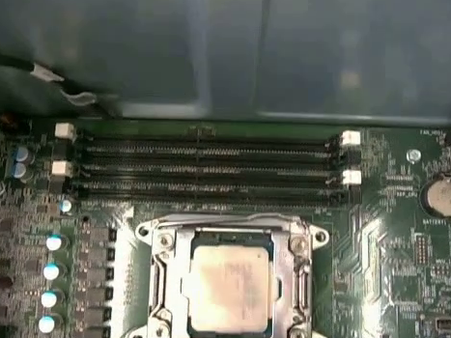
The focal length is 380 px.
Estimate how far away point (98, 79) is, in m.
0.181
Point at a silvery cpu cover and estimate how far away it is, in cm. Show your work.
Location: (295, 282)
Endpoints: (148, 283), (311, 291)
Size in pixels = sqrt((311 - 148)**2 + (291 - 283)**2) = 163 px
True size ~ 8.3 cm
Depth = focal length * true size / size in pixels = 380 * 8.3 / 163 = 19.3 cm
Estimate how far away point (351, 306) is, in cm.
19.9
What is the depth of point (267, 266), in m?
0.195
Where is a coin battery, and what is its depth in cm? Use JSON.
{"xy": [441, 195], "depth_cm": 20.2}
